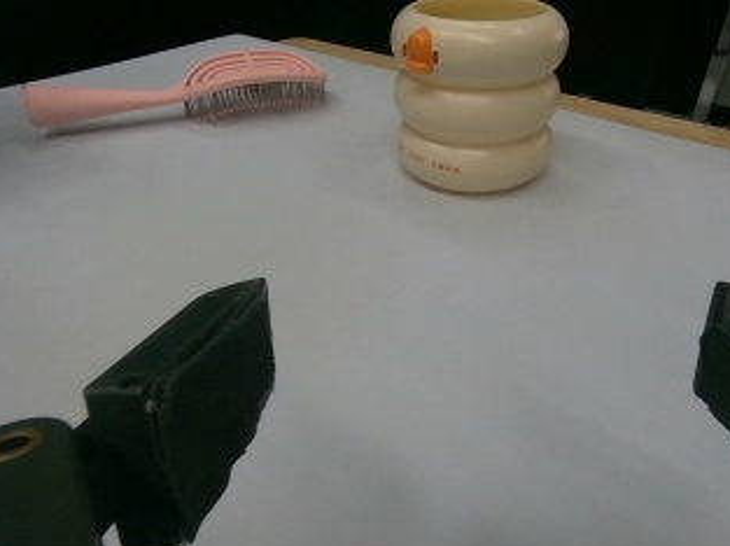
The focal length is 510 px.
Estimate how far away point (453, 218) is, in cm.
29.7
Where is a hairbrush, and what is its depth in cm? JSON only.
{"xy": [173, 89], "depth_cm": 40.0}
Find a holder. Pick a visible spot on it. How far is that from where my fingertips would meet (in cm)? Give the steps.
Where the fingertips would meet: at (472, 318), depth: about 11.2 cm
Holder: at (479, 94), depth: about 27.5 cm
Ahead = object depth - fingertip depth = 27.5 - 11.2 = 16.3 cm
Right of the fingertips: about 1.7 cm
Down from the fingertips: about -11.0 cm
Straight-line distance = sqrt(ahead^2 + right^2 + down^2) = sqrt(16.3^2 + 1.7^2 + (-11.0)^2) = 19.7 cm
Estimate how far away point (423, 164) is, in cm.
31.0
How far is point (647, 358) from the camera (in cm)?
21.1
